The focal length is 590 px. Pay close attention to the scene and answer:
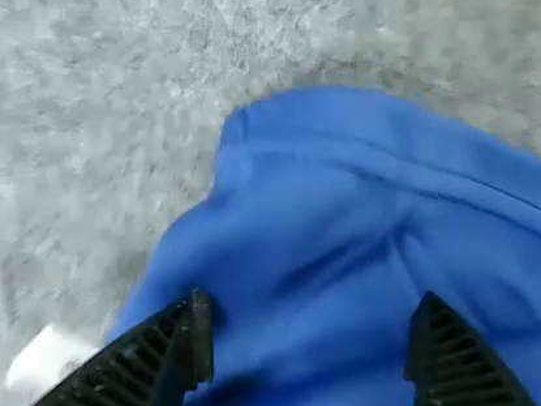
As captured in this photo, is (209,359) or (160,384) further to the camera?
(209,359)

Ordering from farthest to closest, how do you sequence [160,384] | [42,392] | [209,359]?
[42,392] → [209,359] → [160,384]

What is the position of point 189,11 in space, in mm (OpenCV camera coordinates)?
(-18, -44, 135)

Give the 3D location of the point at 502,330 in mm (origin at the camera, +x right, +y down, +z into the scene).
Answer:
(55, 31, 145)

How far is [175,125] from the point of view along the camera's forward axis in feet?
0.455

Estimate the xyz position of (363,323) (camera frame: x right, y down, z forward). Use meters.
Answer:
(0.022, 0.028, 0.140)

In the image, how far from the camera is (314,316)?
0.456 ft

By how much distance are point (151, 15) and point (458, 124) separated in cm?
7.4

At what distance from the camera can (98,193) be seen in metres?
0.139

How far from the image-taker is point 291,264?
5.29 inches

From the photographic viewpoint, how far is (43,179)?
13.6 centimetres

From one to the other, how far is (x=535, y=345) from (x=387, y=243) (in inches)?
1.63

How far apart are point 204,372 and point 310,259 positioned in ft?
0.114

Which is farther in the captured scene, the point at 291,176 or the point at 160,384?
the point at 291,176

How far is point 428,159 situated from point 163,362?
74mm

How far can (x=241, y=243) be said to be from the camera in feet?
0.426

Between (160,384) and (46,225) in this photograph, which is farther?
(46,225)

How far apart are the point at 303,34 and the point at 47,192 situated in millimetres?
70

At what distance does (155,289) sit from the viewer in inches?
5.23

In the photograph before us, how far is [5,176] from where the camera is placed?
0.443ft

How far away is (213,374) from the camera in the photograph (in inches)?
4.91

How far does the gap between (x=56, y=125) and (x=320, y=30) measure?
0.213ft

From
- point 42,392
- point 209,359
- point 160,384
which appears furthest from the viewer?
point 42,392
